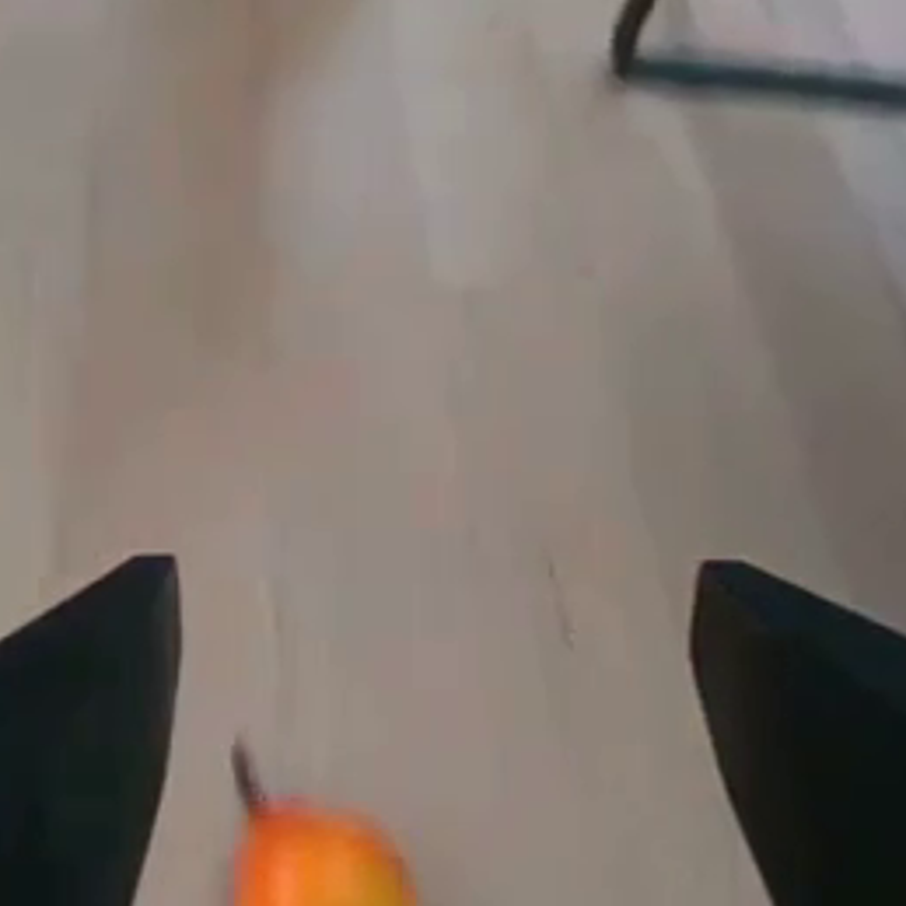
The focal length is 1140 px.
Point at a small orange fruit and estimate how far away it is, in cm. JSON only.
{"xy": [320, 897], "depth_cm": 19.2}
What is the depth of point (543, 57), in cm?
37.4
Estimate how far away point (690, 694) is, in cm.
25.3
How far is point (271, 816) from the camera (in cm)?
20.4
